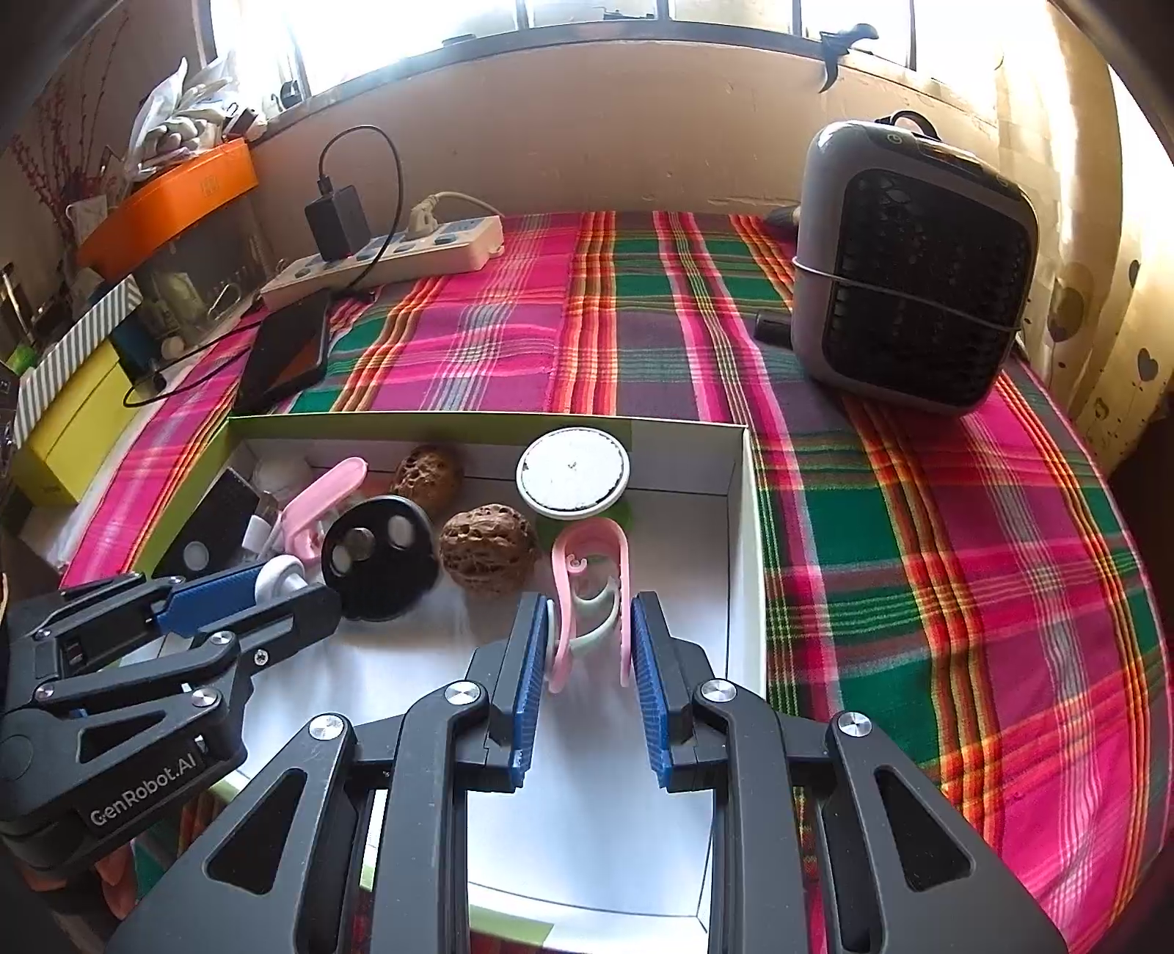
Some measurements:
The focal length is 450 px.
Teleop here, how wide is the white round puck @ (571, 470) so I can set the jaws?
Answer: approximately 3.4 centimetres
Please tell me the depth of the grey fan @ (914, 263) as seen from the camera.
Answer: approximately 12.7 centimetres
